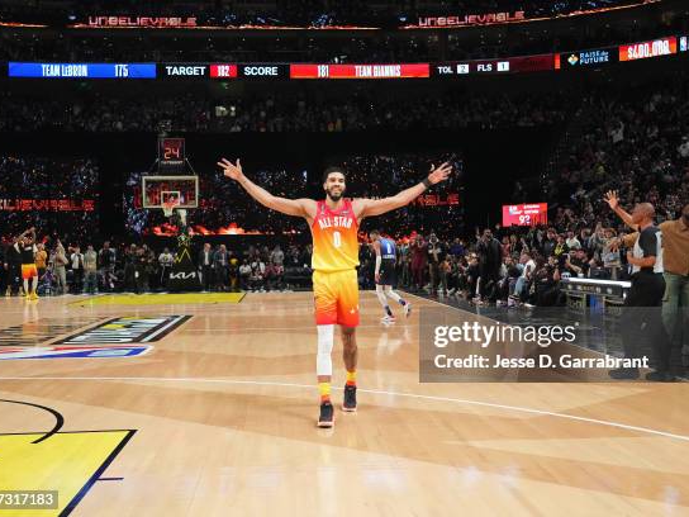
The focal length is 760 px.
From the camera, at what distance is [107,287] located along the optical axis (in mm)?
28843

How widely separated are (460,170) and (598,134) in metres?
6.66

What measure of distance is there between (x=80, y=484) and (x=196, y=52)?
3337 cm

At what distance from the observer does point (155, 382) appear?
812 centimetres

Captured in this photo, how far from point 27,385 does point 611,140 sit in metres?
26.8

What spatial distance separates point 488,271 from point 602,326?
7.48 metres

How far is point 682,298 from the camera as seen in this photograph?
821 centimetres

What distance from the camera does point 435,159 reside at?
35535 millimetres

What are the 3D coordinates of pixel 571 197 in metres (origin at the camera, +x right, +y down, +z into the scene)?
(8.52, -2.30, 28.24)

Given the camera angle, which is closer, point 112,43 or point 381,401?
point 381,401

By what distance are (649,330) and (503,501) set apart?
4663 millimetres

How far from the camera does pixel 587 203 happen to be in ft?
83.8

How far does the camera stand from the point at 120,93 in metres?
36.8

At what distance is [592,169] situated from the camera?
2887 centimetres

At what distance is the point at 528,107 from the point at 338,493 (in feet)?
107

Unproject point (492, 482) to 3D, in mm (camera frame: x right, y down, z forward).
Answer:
(865, 1311, 4424)

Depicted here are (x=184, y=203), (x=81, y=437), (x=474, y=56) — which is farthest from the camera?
(x=474, y=56)

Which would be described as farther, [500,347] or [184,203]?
[184,203]

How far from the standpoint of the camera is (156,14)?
36.4 m

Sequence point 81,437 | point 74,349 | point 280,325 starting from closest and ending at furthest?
point 81,437, point 74,349, point 280,325

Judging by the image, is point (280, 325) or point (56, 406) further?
point (280, 325)

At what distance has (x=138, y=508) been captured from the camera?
157 inches

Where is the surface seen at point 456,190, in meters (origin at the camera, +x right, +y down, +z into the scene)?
(5.22, -3.15, 35.12)
